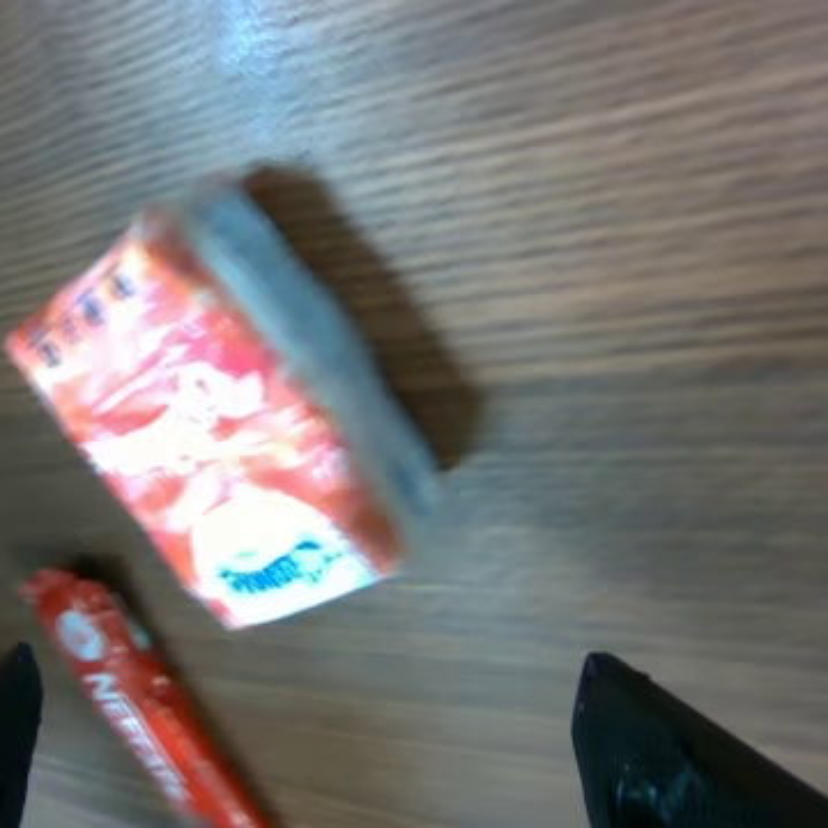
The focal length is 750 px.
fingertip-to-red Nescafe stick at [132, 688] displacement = Left by 47 millimeters, down by 80 millimeters and forward by 79 millimeters
